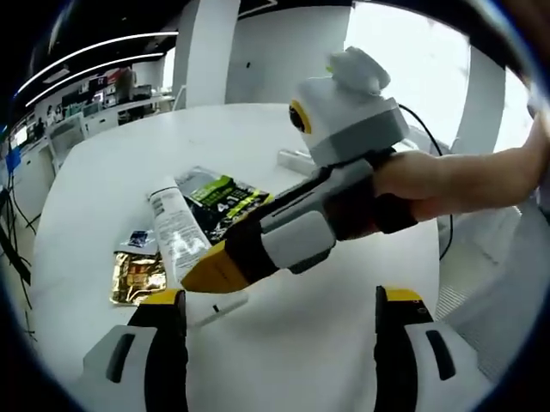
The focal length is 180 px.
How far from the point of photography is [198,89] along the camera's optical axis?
2132 mm

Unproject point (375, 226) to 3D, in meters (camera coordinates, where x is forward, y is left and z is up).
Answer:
(0.116, -0.069, -0.014)

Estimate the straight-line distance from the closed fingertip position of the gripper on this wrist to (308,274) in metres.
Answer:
0.058

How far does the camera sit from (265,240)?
0.083 meters

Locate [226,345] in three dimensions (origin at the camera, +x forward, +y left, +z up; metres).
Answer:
(0.105, 0.040, -0.106)

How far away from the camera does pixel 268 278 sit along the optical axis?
0.528 feet

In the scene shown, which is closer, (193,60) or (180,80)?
(193,60)

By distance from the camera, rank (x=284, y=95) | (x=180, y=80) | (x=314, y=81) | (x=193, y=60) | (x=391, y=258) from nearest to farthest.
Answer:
(x=314, y=81), (x=391, y=258), (x=193, y=60), (x=180, y=80), (x=284, y=95)

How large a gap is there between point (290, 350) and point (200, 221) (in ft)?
0.540

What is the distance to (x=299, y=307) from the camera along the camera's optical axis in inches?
5.55

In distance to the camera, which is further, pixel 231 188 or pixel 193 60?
pixel 193 60

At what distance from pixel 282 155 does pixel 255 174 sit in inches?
2.70

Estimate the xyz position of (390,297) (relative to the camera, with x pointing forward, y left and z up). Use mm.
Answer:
(79, -62, -51)

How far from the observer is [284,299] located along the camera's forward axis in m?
0.146

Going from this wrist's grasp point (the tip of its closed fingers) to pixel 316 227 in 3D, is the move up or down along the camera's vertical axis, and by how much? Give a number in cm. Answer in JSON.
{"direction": "up", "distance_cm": 4.1}

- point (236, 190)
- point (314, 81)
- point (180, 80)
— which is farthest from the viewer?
point (180, 80)

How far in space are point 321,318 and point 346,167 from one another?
0.413ft

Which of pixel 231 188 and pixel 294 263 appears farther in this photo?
pixel 231 188

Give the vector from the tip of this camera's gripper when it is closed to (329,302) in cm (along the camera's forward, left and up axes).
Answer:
(2.3, -4.9, -3.9)

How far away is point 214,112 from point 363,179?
88.0 cm

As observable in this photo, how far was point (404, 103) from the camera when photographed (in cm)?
166.3

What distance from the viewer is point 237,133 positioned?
0.496 meters

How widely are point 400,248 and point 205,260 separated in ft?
0.819

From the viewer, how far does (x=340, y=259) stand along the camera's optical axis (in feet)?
0.624

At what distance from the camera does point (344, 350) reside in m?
0.109

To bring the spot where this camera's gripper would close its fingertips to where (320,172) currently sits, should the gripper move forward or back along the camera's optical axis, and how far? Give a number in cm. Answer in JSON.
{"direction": "forward", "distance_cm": 2.0}

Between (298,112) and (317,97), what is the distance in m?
0.023
